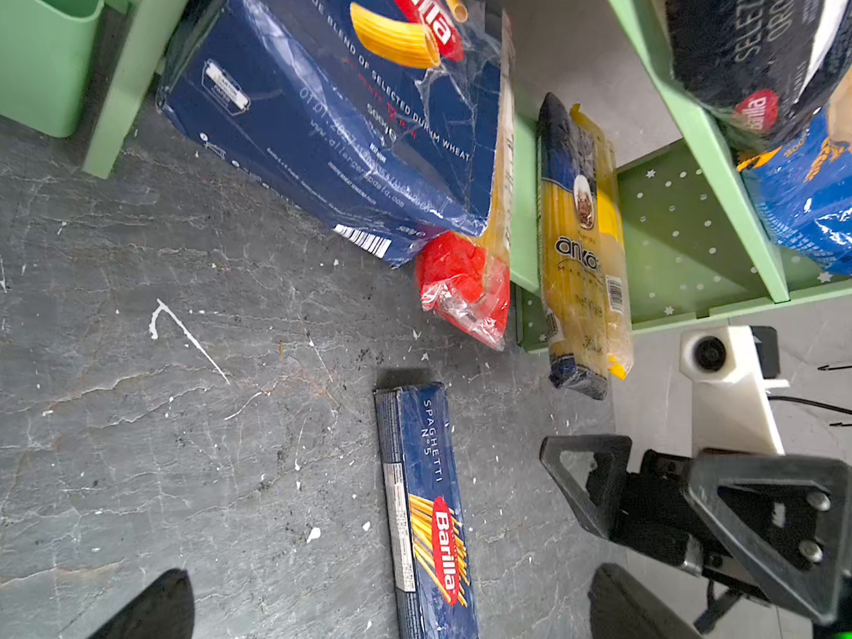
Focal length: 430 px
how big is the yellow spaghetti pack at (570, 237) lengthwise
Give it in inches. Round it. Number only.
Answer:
11
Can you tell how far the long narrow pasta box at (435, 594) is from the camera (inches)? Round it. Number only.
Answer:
14
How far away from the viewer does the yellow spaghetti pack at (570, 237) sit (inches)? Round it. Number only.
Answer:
15
